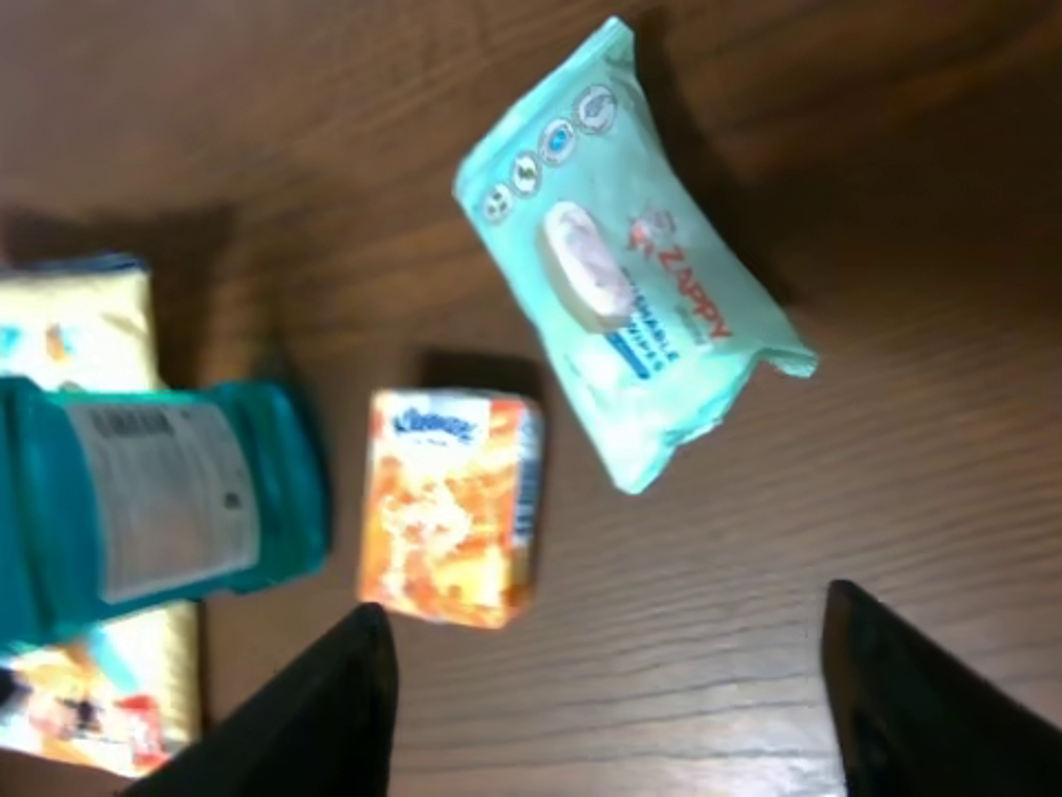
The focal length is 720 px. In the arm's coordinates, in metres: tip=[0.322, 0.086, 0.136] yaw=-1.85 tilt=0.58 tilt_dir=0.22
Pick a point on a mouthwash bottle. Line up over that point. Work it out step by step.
Mouthwash bottle: at (91, 505)
Where the gripper would land: (725, 535)
Error right in the image: about -0.154 m
Error up in the image: about 0.012 m
Image right, in the arm's axes = (cos(yaw), sin(yaw)) = (cos(-1.85), sin(-1.85)) = (-0.276, -0.961)
Image up, in the arm's axes = (-sin(yaw), cos(yaw)) = (0.961, -0.276)
Move = error right * image right + error up * image up = -0.154 * (-0.276, -0.961) + 0.012 * (0.961, -0.276) = (0.054, 0.145) m
New position = tip + move = (0.322, 0.086) + (0.054, 0.145) = (0.376, 0.231) m
Distance to move = sqrt(0.054^2 + 0.145^2) = 0.155 m
Lined up to begin with (within 0.02 m)? 0.155 >= 0.02, so no
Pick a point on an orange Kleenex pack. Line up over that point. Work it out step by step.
Orange Kleenex pack: at (454, 439)
Where the gripper would land: (725, 535)
Error right in the image: about -0.084 m
Error up in the image: about 0.031 m
Image right, in the arm's axes = (cos(yaw), sin(yaw)) = (cos(-1.85), sin(-1.85)) = (-0.276, -0.961)
Image up, in the arm's axes = (-sin(yaw), cos(yaw)) = (0.961, -0.276)
Move = error right * image right + error up * image up = -0.084 * (-0.276, -0.961) + 0.031 * (0.961, -0.276) = (0.053, 0.072) m
New position = tip + move = (0.322, 0.086) + (0.053, 0.072) = (0.375, 0.158) m
Distance to move = sqrt(0.053^2 + 0.072^2) = 0.089 m
Lined up to begin with (within 0.02 m)? 0.089 >= 0.02, so no
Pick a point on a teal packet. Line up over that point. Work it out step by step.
Teal packet: at (656, 319)
Where the gripper would land: (725, 535)
Error right in the image: about -0.013 m
Error up in the image: about 0.065 m
Image right, in the arm's axes = (cos(yaw), sin(yaw)) = (cos(-1.85), sin(-1.85)) = (-0.276, -0.961)
Image up, in the arm's axes = (-sin(yaw), cos(yaw)) = (0.961, -0.276)
Move = error right * image right + error up * image up = -0.013 * (-0.276, -0.961) + 0.065 * (0.961, -0.276) = (0.066, -0.005) m
New position = tip + move = (0.322, 0.086) + (0.066, -0.005) = (0.388, 0.081) m
Distance to move = sqrt(0.066^2 + (-0.005)^2) = 0.066 m
Lined up to begin with (within 0.02 m)? 0.066 >= 0.02, so no
